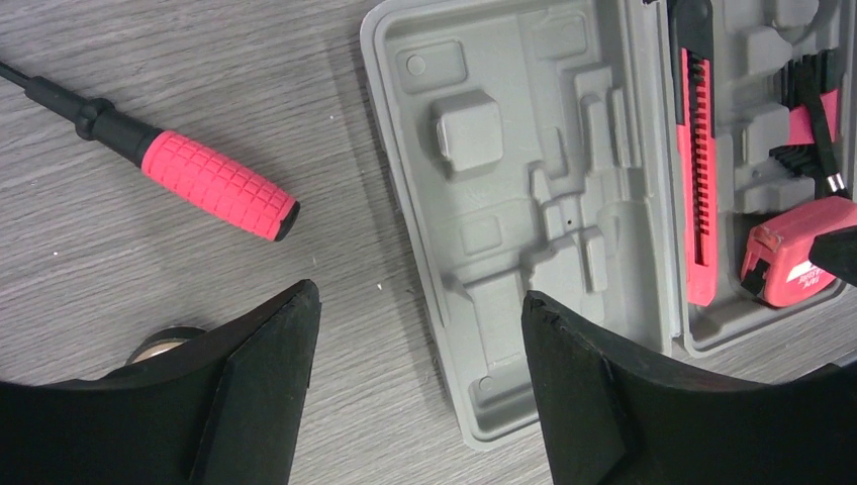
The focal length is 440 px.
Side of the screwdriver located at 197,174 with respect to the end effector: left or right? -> Left.
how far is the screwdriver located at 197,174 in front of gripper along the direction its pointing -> Approx. 3.7cm.
